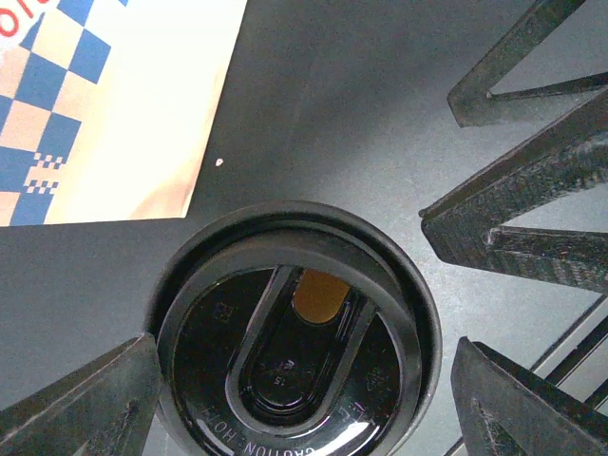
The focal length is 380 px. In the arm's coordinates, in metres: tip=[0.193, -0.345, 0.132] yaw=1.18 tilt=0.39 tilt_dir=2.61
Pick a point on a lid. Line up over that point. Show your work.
Lid: at (290, 351)
Going straight down, the gripper lands at: (307, 350)
Error right in the image ≈ -0.005 m
Error up in the image ≈ 0.000 m
Image right, in the arm's axes = (cos(yaw), sin(yaw)) = (cos(1.18), sin(1.18)) = (0.381, 0.925)
Image up, in the arm's axes = (-sin(yaw), cos(yaw)) = (-0.925, 0.381)
Move = error right × image right + error up × image up = -0.005 × (0.381, 0.925) + 0.000 × (-0.925, 0.381) = (-0.002, -0.005) m
New position = tip + move = (0.193, -0.345) + (-0.002, -0.005) = (0.191, -0.350) m
Length of the move = √((-0.002)² + (-0.005)²) = 0.005 m
Lined up before moving (within 0.02 m)? 0.005 < 0.02, so yes
